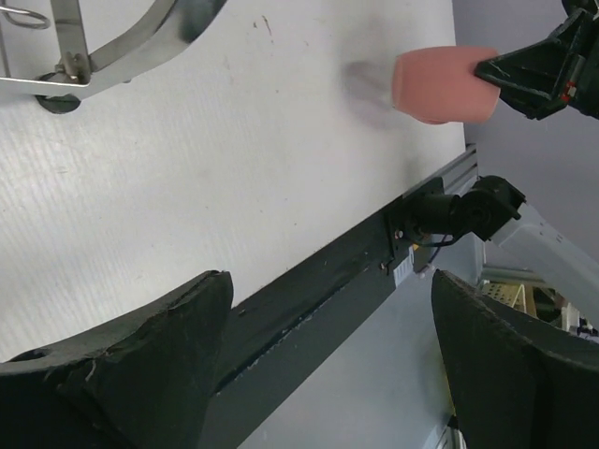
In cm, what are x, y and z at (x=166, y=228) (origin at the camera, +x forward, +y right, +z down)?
(31.6, -10.0, 0.3)

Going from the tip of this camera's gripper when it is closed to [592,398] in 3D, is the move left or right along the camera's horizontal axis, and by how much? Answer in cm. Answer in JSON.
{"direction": "right", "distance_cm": 2.9}

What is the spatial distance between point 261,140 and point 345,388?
1.066 ft

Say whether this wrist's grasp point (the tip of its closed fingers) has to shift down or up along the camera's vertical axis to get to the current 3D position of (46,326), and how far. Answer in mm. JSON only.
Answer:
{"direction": "down", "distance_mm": 43}

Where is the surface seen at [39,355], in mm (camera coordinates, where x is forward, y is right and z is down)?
(78, -48, 24)

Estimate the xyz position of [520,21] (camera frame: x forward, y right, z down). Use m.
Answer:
(0.692, 0.395, -0.363)

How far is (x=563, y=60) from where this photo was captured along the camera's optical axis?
380mm

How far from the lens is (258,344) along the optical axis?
394mm

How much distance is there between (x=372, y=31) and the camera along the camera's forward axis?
0.523 metres

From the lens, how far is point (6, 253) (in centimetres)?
24.3

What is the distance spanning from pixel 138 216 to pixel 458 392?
251 mm

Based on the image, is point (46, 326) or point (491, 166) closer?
point (46, 326)

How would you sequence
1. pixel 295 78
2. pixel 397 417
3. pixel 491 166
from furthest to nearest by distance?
pixel 491 166 → pixel 397 417 → pixel 295 78

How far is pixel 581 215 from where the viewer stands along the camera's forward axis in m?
0.738

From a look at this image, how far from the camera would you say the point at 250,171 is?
0.376m

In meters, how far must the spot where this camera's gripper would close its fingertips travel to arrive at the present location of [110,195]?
0.198

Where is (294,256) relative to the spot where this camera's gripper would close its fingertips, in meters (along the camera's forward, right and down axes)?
(0.276, -0.016, 0.014)

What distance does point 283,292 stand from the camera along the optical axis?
1.364 ft

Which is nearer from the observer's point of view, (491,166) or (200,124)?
(200,124)

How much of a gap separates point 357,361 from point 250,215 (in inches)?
10.52

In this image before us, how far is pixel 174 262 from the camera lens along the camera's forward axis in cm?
32.3

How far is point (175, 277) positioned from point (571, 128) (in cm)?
73.7

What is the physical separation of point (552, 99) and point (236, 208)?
330mm

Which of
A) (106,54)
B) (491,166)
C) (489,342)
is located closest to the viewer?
(489,342)

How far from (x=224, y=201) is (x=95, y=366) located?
29.0cm

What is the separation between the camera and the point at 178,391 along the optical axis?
0.105 m
